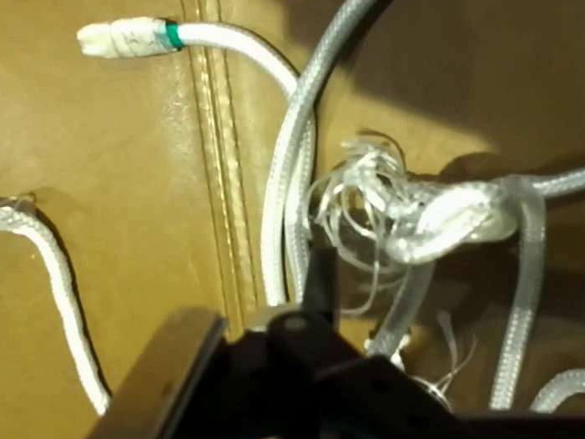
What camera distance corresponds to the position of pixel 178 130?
20.3 cm

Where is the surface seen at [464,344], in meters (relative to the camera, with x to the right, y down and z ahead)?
(0.053, 0.038, 0.183)

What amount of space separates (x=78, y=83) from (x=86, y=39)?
1.5 centimetres

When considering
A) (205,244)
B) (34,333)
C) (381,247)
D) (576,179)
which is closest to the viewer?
(576,179)

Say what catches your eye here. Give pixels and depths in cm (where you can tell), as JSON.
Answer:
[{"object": "tan leather seat", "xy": [2, 380], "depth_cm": 24.3}, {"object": "green band", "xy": [172, 35]}, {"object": "white braided rope", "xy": [456, 223]}]

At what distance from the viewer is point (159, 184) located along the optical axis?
20.9 cm

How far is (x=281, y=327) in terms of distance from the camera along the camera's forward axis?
4.67 inches

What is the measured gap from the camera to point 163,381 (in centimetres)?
10.3

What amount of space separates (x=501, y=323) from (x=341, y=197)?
0.061 meters

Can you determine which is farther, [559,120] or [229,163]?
[229,163]

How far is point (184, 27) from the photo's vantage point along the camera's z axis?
0.193 metres

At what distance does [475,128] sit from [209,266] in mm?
97

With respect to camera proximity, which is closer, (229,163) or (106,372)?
(229,163)

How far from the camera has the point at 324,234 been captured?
0.191 meters

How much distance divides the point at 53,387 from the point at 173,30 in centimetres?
13.7

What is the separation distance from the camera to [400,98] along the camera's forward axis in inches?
6.99

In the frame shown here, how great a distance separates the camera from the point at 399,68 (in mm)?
176

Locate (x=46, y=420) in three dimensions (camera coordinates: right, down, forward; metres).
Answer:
(-0.090, 0.074, 0.241)
